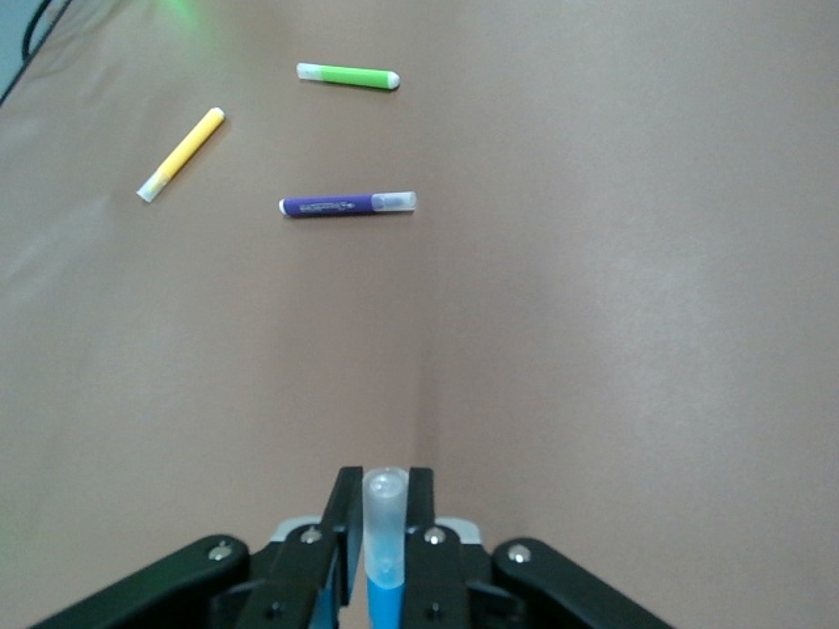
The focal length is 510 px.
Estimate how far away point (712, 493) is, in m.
0.274
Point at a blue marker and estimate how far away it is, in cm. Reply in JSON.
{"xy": [386, 484], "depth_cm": 15.6}
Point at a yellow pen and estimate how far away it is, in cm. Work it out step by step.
Location: (211, 121)
Edges: (143, 197), (221, 110)
Apparent size = sqrt((221 - 143)^2 + (197 - 110)^2) = 117 px
True size ≈ 13.1 cm
Depth = focal length * true size / apparent size = 510 * 13.1 / 117 = 57.1 cm
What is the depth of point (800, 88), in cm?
36.2
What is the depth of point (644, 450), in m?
0.294
